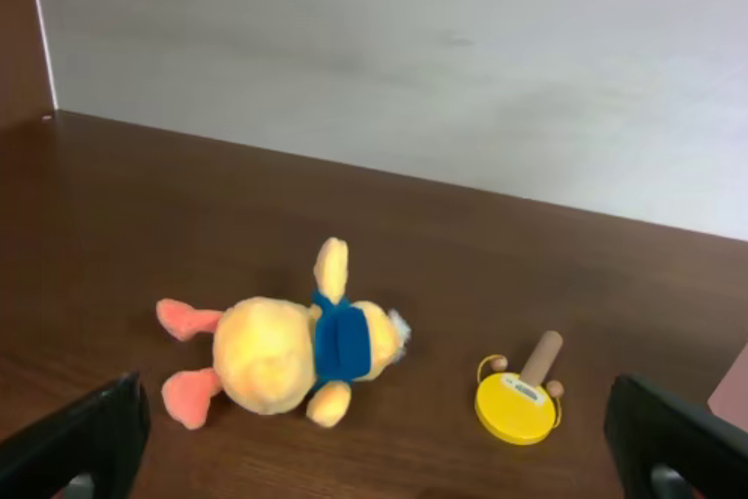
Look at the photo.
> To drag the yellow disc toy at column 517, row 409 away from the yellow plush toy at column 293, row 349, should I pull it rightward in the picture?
Yes
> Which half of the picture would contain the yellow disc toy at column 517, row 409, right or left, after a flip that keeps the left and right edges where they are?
Right
